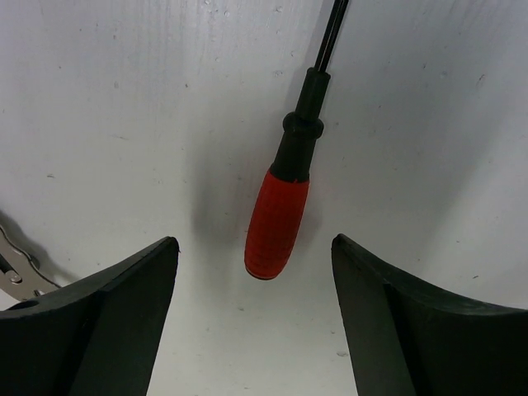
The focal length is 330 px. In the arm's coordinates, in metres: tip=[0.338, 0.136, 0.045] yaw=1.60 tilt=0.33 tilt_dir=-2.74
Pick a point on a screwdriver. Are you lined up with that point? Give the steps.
Screwdriver: pixel (283, 194)
Going straight down, the gripper lands at: (254, 242)
Error right in the picture ~ 0.013 m
Error up in the picture ~ 0.026 m
Picture right, in the arm's axes = (cos(yaw), sin(yaw)) = (cos(1.60), sin(1.60)) = (-0.029, 1.000)
Picture up, in the arm's axes = (-sin(yaw), cos(yaw)) = (-1.000, -0.029)
Move = error right * picture right + error up * picture up = 0.013 * (-0.029, 1.000) + 0.026 * (-1.000, -0.029) = (-0.026, 0.012) m
Target = tip + move = (0.338, 0.136) + (-0.026, 0.012) = (0.312, 0.148) m
Length of the move = sqrt((-0.026)**2 + 0.012**2) = 0.029 m
Lined up (within 0.02 m)? 0.029 >= 0.02, so no
